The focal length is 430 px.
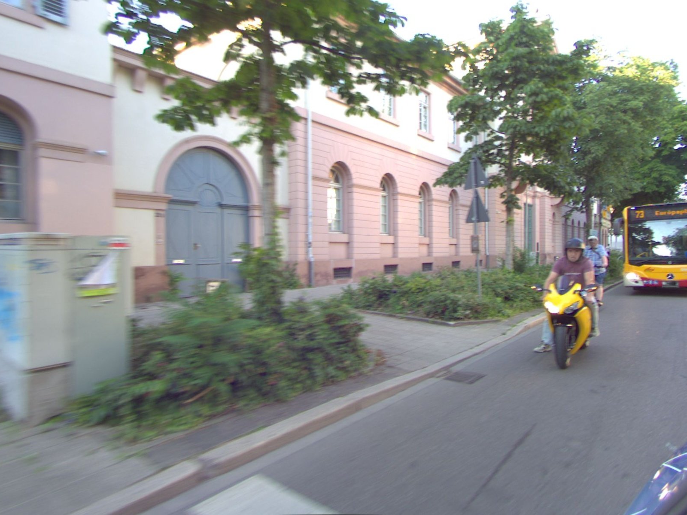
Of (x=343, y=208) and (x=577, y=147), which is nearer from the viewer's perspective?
(x=343, y=208)

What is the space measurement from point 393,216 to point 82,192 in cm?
1198

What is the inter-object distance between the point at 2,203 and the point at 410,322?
8223mm

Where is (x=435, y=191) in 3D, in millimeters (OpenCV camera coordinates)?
(4382, -3024, 20332)

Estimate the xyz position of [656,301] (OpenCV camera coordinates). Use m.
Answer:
(8.64, 1.16, 11.99)

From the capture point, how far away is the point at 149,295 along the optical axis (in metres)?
9.98

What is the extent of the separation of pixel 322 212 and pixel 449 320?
266 inches

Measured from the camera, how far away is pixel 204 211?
11477 millimetres

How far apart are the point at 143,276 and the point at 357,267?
25.2ft

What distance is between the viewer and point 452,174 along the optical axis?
11.7 meters

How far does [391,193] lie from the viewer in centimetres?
1787

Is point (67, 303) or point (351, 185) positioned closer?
point (67, 303)

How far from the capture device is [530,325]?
28.2ft

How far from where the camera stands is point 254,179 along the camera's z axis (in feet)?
40.8

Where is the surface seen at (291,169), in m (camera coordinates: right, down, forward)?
(-1.63, -2.67, 13.36)

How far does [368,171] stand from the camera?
16138 millimetres

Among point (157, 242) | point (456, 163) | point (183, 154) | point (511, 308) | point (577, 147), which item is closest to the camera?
point (511, 308)

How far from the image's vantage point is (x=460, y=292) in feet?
30.7

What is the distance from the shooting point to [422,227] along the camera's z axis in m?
20.3

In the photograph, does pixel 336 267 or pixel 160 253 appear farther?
pixel 336 267

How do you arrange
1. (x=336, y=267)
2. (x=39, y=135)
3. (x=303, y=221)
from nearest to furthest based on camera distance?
(x=39, y=135) < (x=303, y=221) < (x=336, y=267)

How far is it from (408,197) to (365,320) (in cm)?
1072

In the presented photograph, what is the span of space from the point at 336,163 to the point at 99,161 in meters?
8.08
